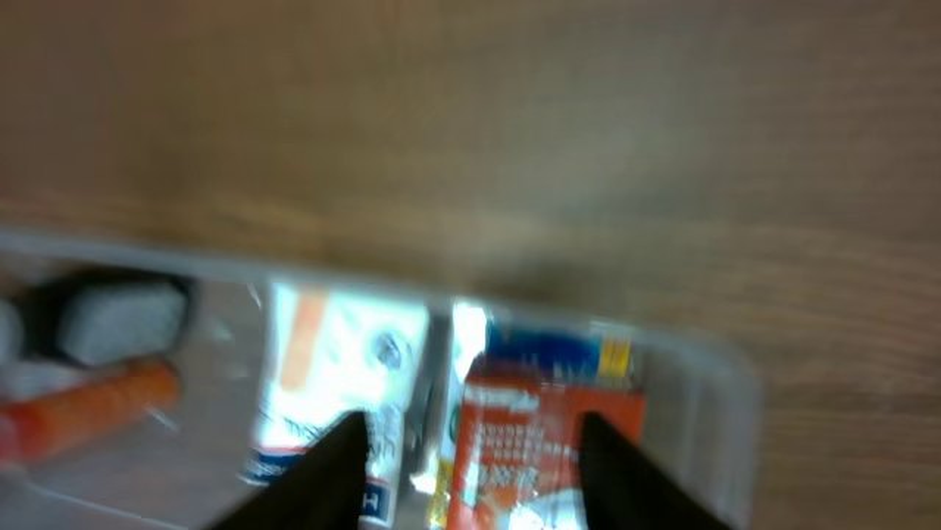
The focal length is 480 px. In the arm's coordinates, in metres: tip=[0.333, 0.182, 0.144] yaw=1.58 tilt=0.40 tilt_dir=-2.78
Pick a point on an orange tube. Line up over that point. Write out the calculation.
Orange tube: at (53, 421)
Where the gripper would land: (506, 327)
Offset right in the picture: about -0.212 m
Offset up in the picture: about -0.049 m
Picture right, in the arm's axes = (cos(yaw), sin(yaw)) = (cos(1.58), sin(1.58)) = (-0.009, 1.000)
Picture up, in the arm's axes = (-sin(yaw), cos(yaw)) = (-1.000, -0.009)
Move = offset right * picture right + offset up * picture up = -0.212 * (-0.009, 1.000) + (-0.049) * (-1.000, -0.009) = (0.051, -0.212) m
Goal = tip + move = (0.333, 0.182) + (0.051, -0.212) = (0.384, -0.030) m
Distance to move = sqrt(0.051^2 + (-0.212)^2) = 0.218 m
Already lined up (within 0.02 m)? 0.218 >= 0.02, so no
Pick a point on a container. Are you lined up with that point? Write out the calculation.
Container: at (152, 477)
Where the gripper would land: (506, 327)
Offset right in the picture: about -0.223 m
Offset up in the picture: about -0.112 m
Picture right, in the arm's axes = (cos(yaw), sin(yaw)) = (cos(1.58), sin(1.58)) = (-0.009, 1.000)
Picture up, in the arm's axes = (-sin(yaw), cos(yaw)) = (-1.000, -0.009)
Move = offset right * picture right + offset up * picture up = -0.223 * (-0.009, 1.000) + (-0.112) * (-1.000, -0.009) = (0.114, -0.222) m
Goal = tip + move = (0.333, 0.182) + (0.114, -0.222) = (0.447, -0.040) m
Distance to move = sqrt(0.114^2 + (-0.222)^2) = 0.250 m
Lined up (within 0.02 m)? 0.250 >= 0.02, so no
